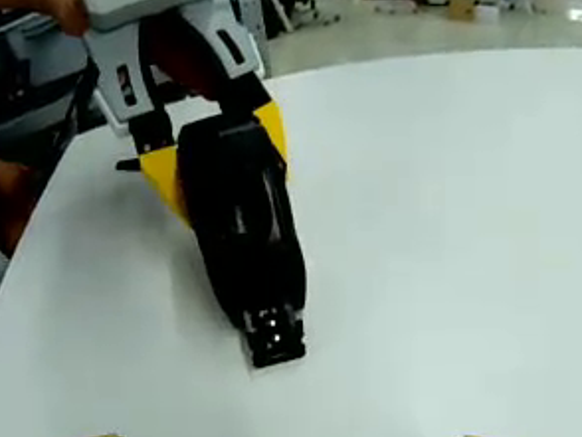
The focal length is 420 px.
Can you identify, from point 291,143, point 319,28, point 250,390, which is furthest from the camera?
point 319,28

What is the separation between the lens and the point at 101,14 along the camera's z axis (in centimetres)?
18.7

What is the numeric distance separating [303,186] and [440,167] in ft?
0.33

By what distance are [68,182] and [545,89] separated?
515 millimetres

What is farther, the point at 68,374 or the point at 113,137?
the point at 113,137

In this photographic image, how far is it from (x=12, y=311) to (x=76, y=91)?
0.88 m

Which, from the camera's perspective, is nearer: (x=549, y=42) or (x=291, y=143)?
(x=291, y=143)

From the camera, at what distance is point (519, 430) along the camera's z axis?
13.6cm

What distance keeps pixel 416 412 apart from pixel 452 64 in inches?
17.73

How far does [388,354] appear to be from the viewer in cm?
17.7

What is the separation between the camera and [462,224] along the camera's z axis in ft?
0.77

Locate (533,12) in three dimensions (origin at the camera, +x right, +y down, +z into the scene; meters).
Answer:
(2.670, -2.301, 3.675)

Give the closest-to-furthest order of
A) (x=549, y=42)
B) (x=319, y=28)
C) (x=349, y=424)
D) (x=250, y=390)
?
1. (x=349, y=424)
2. (x=250, y=390)
3. (x=549, y=42)
4. (x=319, y=28)

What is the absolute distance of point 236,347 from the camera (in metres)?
0.20

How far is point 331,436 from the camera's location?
0.15 meters

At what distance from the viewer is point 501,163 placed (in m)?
0.28

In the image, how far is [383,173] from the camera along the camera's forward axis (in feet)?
0.96

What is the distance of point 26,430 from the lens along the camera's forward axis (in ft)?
0.53

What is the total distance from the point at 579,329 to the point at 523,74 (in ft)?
1.25

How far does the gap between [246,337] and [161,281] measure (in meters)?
0.08

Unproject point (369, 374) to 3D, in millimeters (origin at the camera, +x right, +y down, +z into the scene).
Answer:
(34, 68, 170)

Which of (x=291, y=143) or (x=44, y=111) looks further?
(x=44, y=111)

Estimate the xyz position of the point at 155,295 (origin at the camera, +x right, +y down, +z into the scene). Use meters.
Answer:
(-0.079, 0.045, 0.234)
